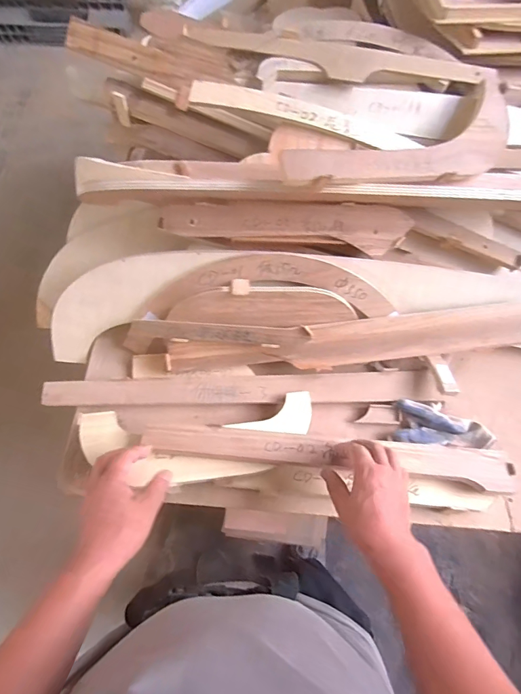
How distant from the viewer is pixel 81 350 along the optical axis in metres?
0.704

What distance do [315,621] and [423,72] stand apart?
0.816 m

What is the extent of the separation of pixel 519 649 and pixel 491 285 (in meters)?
1.267

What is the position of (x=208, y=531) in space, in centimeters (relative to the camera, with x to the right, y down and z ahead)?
(-16.4, 58.1, 129.0)

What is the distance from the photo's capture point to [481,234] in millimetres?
692

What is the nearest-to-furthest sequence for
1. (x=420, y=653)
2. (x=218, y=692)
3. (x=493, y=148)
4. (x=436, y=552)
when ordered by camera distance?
1. (x=218, y=692)
2. (x=420, y=653)
3. (x=493, y=148)
4. (x=436, y=552)

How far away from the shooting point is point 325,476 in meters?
0.540

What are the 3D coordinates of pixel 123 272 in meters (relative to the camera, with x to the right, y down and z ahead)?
(-0.214, -0.118, 0.642)

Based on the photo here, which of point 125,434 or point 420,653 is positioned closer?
point 420,653

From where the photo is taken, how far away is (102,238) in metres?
0.708

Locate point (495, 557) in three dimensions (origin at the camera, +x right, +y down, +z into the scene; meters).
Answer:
(0.768, 0.688, 1.337)

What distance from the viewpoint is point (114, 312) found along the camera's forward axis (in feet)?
2.207

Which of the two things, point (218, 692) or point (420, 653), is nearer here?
point (218, 692)

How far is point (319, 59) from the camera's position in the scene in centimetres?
69.0

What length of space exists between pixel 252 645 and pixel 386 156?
592 millimetres

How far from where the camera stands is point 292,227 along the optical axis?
0.634 meters

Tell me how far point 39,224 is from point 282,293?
1669 mm

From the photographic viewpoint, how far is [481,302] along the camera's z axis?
2.179 ft

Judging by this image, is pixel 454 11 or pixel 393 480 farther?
pixel 454 11

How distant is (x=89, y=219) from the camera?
0.716 meters

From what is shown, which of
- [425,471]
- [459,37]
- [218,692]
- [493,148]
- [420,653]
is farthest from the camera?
[459,37]

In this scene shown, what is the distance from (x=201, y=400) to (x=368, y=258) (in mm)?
348

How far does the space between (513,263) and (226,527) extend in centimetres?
79.7
